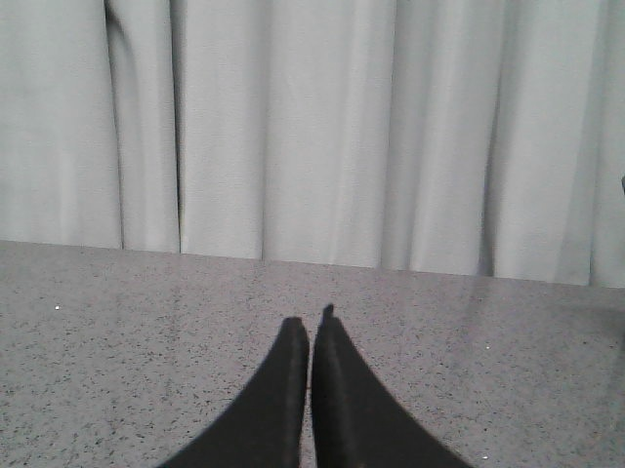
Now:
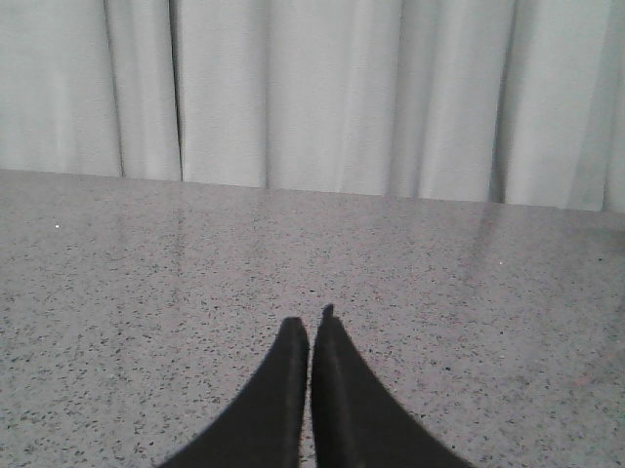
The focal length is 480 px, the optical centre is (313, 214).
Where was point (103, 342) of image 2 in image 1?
[97, 443]
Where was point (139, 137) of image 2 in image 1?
[140, 211]
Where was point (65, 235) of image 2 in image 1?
[65, 317]
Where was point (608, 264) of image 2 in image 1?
[593, 348]
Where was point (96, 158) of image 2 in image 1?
[97, 230]
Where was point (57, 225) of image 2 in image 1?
[57, 306]
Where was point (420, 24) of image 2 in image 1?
[408, 109]
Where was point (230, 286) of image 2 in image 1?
[223, 376]
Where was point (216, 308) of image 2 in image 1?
[208, 402]
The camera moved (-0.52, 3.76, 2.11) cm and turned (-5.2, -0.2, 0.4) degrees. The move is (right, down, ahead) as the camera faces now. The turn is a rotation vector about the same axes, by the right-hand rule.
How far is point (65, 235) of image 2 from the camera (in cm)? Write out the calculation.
Match in image 1: (65, 317)
Lens distortion: small
Without the rotation = (65, 317) rotated by (5.2, 0.2, -0.4) degrees = (71, 274)
Disparity in y = 274 - 235 = 39 px
Pixels from centre = 274 - 214 = 60 px
Depth = (focal length · move down - pixels from centre · move ahead) / disparity = (480 · 3.76 - 60 · 2.11) / 39 = (1804.8 - 126.6) / 39 = 1678.2 / 39 = 43.0 cm
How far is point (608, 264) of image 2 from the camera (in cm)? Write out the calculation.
Match in image 1: (593, 348)
Lens distortion: small
Without the rotation = (593, 348) rotated by (5.2, 0.2, -0.4) degrees = (590, 300)
Disparity in y = 300 - 264 = 36 px
Pixels from centre = 300 - 214 = 86 px
Depth = (focal length · move down - pixels from centre · move ahead) / disparity = (480 · 3.76 - 86 · 2.11) / 36 = (1804.8 - 181.46) / 36 = 1623.34 / 36 = 45.1 cm
